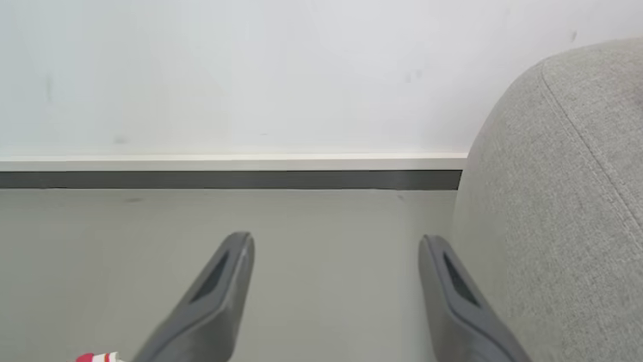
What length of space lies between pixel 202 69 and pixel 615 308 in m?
0.583

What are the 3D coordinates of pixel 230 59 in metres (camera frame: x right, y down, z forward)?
(-0.128, -0.169, 0.609)

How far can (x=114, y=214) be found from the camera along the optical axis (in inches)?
28.78

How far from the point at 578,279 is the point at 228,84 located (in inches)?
21.39

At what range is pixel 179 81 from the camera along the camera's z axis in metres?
0.638

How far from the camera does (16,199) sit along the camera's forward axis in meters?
0.782

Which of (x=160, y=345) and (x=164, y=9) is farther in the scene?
(x=164, y=9)

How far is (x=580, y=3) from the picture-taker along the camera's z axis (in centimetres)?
50.7

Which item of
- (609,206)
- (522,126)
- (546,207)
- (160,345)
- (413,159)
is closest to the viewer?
(160,345)

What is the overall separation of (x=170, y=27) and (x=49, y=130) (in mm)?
308

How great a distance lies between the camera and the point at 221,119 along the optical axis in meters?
0.671

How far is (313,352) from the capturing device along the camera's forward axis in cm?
49.4

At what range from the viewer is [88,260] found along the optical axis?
0.649 meters

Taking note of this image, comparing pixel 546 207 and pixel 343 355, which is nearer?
pixel 546 207

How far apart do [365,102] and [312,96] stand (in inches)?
3.04

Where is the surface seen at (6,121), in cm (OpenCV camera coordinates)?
(-52.6, -10.0, 71.9)

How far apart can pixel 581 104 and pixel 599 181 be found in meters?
0.070

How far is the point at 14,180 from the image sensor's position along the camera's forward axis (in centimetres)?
79.2

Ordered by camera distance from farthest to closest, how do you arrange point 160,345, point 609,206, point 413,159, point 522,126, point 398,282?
point 413,159, point 398,282, point 522,126, point 609,206, point 160,345

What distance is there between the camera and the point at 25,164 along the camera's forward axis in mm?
756

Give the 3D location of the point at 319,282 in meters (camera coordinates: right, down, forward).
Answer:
(-0.003, 0.141, 0.578)

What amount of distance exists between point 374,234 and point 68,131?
0.533m
